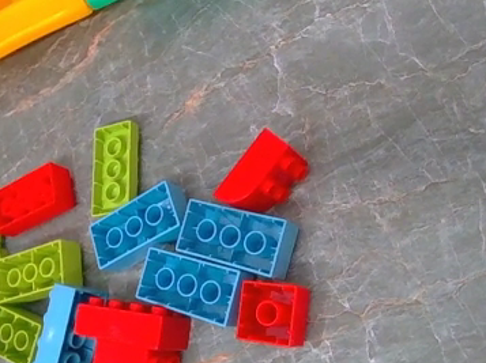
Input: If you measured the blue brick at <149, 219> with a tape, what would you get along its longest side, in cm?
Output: The longest measurement of the blue brick at <149, 219> is around 6.8 centimeters.
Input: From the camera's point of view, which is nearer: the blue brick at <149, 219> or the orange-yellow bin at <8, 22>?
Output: From the camera's viewpoint, the closer of the blue brick at <149, 219> and the orange-yellow bin at <8, 22> is the blue brick.
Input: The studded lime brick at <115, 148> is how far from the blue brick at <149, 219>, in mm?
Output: The actual distance between the blue brick at <149, 219> and the studded lime brick at <115, 148> is close to 74 millimeters.
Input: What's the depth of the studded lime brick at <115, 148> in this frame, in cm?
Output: The camera is separated from the studded lime brick at <115, 148> by 37.1 centimeters.
